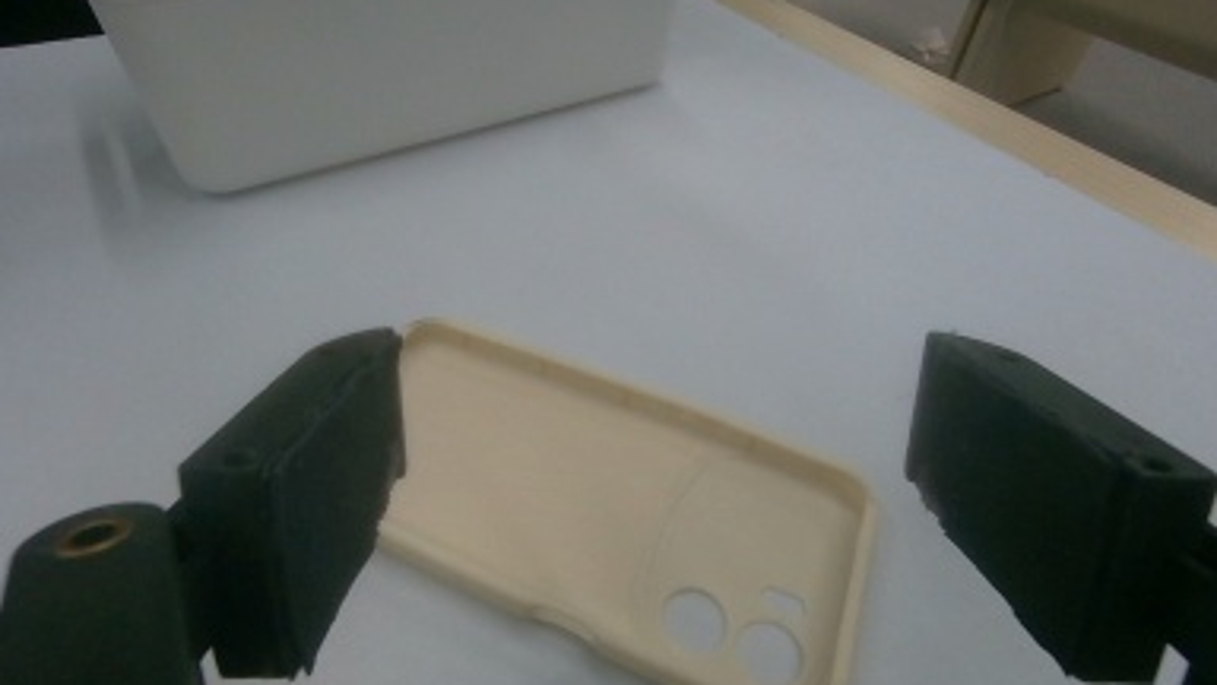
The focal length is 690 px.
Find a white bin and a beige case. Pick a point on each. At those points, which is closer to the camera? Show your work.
White bin: at (318, 52), depth: about 28.9 cm
Beige case: at (654, 531), depth: about 20.5 cm
Compare the depths: 20.5 < 28.9
Closer to the camera: beige case
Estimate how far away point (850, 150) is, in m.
0.367
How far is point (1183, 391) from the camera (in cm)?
25.3
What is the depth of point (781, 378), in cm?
25.0
